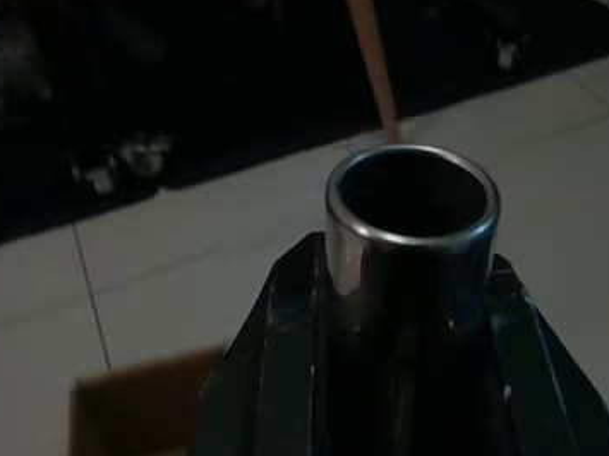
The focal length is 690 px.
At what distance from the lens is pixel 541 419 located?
0.067m

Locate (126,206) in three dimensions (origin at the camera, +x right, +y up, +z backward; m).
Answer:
(-0.290, 0.037, -1.116)

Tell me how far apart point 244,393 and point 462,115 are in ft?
3.972

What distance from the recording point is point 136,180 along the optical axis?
45.32 inches

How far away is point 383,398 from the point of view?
0.078 m

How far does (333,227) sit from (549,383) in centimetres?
2.7

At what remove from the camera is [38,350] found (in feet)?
3.023

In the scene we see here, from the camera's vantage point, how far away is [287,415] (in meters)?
0.066

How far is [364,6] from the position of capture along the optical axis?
40.76 inches

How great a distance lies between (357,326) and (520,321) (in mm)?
19

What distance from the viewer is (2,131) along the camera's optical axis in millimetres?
1283

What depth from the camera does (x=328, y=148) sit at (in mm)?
1174

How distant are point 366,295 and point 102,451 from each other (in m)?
0.728

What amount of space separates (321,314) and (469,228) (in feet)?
0.063

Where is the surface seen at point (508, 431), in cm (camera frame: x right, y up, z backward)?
(2.0, -2.0, -6.8)

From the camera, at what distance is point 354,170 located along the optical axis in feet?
0.260

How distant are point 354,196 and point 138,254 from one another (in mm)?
987

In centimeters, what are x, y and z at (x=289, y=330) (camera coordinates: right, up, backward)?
(-0.2, -1.1, -7.4)
